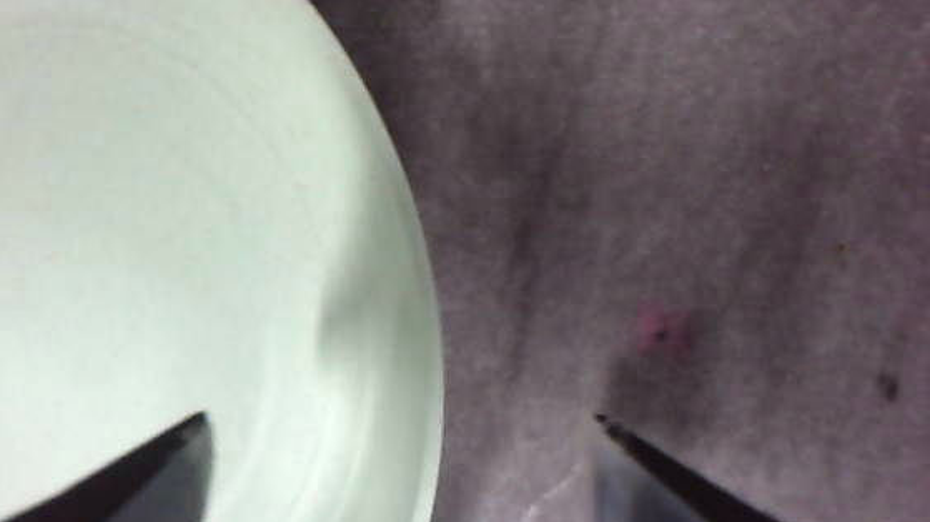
Distance from the claw tips to the green plate seen at 80,225 is estimated at 104 millimeters.
